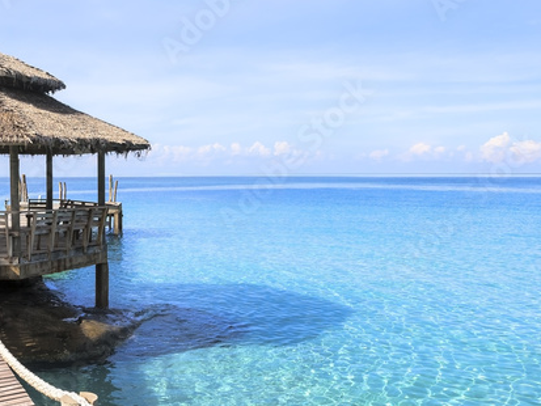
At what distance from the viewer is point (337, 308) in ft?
57.1

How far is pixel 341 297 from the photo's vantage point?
62.0 feet

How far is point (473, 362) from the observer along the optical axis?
42.5 ft

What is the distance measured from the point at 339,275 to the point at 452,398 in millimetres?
12227

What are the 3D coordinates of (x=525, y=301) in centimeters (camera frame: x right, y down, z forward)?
(738, 300, 1921)

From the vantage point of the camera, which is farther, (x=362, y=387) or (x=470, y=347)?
(x=470, y=347)

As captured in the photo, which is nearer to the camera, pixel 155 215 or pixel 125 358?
pixel 125 358

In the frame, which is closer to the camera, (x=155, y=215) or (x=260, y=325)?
(x=260, y=325)

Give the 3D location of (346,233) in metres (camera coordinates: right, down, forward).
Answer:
(4.55, 2.06, 39.29)

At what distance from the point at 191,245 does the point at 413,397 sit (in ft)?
70.6

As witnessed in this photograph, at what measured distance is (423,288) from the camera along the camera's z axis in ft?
67.9

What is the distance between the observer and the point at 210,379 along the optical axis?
10.8 meters

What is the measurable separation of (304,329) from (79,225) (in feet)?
20.6

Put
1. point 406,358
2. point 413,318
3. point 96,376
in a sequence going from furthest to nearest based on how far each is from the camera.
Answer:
point 413,318 > point 406,358 > point 96,376

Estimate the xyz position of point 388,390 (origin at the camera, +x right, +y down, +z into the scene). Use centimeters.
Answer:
(198, 341, 1098)

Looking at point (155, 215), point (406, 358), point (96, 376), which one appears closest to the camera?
point (96, 376)

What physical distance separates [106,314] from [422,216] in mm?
45331

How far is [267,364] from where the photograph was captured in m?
12.0

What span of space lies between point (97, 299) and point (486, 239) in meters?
27.9

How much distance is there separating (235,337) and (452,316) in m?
6.49

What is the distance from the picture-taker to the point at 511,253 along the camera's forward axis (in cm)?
3045

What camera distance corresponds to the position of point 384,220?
51.5 meters

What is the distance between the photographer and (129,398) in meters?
9.60
